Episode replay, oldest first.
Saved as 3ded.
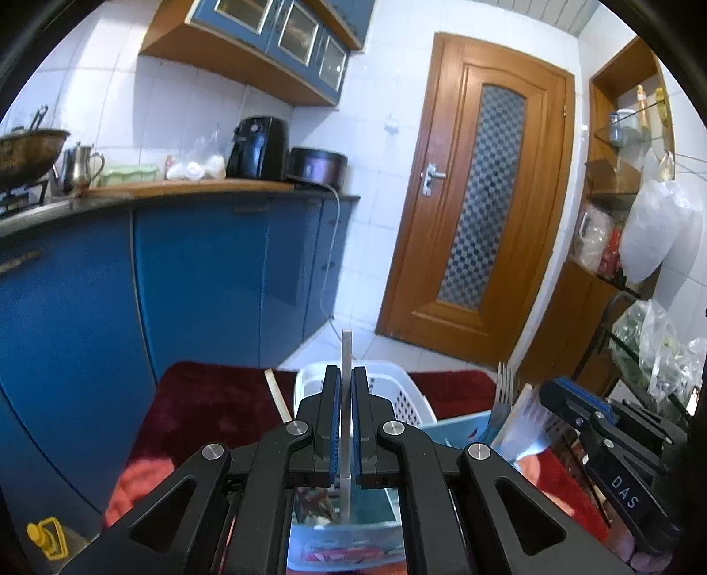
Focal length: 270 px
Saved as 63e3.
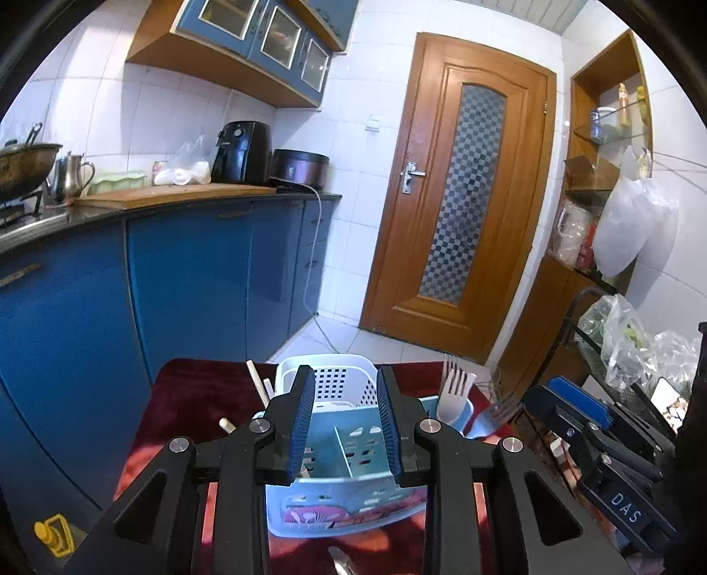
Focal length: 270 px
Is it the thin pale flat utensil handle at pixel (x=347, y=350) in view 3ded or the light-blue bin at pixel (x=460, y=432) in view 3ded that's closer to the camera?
Between the thin pale flat utensil handle at pixel (x=347, y=350) in view 3ded and the light-blue bin at pixel (x=460, y=432) in view 3ded, the lens is nearest to the thin pale flat utensil handle.

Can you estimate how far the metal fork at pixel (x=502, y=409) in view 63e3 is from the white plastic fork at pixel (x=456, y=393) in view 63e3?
In the real scene, the white plastic fork at pixel (x=456, y=393) in view 63e3 and the metal fork at pixel (x=502, y=409) in view 63e3 are separated by 0.05 metres, point to point.

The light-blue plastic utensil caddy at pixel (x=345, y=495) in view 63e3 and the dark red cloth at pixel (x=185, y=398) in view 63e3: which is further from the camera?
Of the light-blue plastic utensil caddy at pixel (x=345, y=495) in view 63e3 and the dark red cloth at pixel (x=185, y=398) in view 63e3, the one farther from the camera is the dark red cloth.

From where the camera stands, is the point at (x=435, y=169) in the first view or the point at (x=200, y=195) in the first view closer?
In the comparison between the point at (x=435, y=169) in the first view and the point at (x=200, y=195) in the first view, the closer to the camera is the point at (x=200, y=195) in the first view.

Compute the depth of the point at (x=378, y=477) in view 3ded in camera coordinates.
From where the picture was taken, the point at (x=378, y=477) in view 3ded is about 0.06 metres away.

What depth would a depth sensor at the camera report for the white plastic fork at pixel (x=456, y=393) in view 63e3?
The image puts the white plastic fork at pixel (x=456, y=393) in view 63e3 at a depth of 0.23 metres.

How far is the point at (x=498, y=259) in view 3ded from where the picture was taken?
The distance between the lens and the point at (x=498, y=259) in view 3ded is 1.30 metres.

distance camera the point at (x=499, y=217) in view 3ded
The z-distance from the camera to the point at (x=499, y=217) in view 3ded is 1.23 metres.

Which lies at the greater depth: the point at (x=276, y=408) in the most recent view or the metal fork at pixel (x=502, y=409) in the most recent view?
Between the point at (x=276, y=408) in the most recent view and the metal fork at pixel (x=502, y=409) in the most recent view, the one lying at greater depth is the metal fork at pixel (x=502, y=409) in the most recent view.

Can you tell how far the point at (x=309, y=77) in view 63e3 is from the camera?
From the look of it, the point at (x=309, y=77) in view 63e3 is 1.08 metres from the camera.

